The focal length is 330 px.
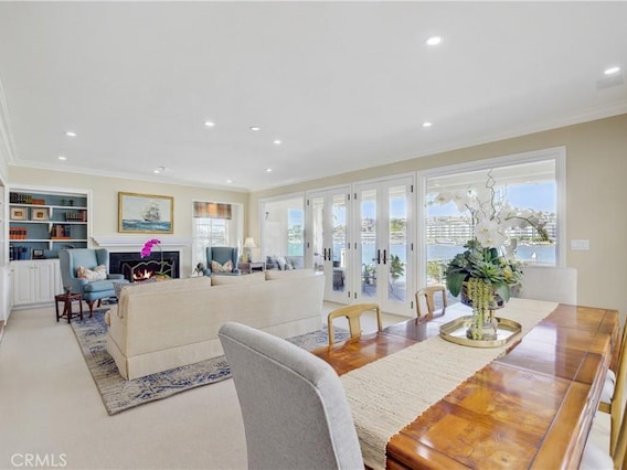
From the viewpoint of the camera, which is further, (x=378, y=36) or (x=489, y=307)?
(x=378, y=36)

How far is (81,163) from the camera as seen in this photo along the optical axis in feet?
19.3

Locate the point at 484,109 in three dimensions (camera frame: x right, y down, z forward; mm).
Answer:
(1740, -1275, 3321)

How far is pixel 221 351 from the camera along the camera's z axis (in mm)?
3338

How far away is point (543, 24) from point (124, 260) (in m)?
7.25

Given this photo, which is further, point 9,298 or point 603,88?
point 9,298

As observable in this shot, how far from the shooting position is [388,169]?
541cm

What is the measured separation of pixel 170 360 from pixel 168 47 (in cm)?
253

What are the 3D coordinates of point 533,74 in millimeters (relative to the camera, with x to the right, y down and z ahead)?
(1759, -1281, 2587)

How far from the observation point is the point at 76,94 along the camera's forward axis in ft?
10.2

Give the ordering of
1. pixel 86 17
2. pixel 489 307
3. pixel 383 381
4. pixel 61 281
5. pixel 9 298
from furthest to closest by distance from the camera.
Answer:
pixel 61 281, pixel 9 298, pixel 86 17, pixel 489 307, pixel 383 381

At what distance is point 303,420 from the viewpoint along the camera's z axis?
0.73 m

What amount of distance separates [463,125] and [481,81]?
1.13 m

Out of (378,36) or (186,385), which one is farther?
(186,385)

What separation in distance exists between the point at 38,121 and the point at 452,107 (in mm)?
4498

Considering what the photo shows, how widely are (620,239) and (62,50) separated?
505 cm

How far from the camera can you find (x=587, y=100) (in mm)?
3083

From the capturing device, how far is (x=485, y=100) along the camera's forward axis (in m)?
3.10

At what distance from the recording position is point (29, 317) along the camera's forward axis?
5.07 metres

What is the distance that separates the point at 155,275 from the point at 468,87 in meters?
4.85

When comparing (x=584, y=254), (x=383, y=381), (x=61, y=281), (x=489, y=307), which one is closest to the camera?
(x=383, y=381)

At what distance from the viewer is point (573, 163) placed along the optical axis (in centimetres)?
349

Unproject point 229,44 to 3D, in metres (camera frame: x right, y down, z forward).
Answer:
(-0.57, -1.30, 2.28)
